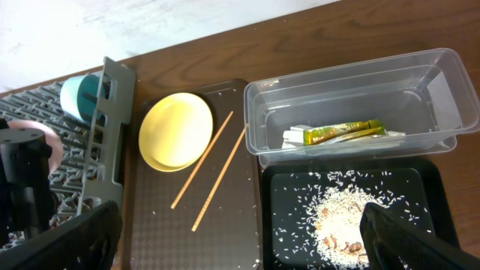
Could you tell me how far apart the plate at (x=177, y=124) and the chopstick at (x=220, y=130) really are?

around 11.2cm

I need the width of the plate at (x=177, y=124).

around 18.7cm

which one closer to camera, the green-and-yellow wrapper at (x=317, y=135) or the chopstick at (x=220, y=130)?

the green-and-yellow wrapper

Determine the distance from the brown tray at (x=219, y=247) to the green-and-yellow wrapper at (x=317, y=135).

around 27.2cm

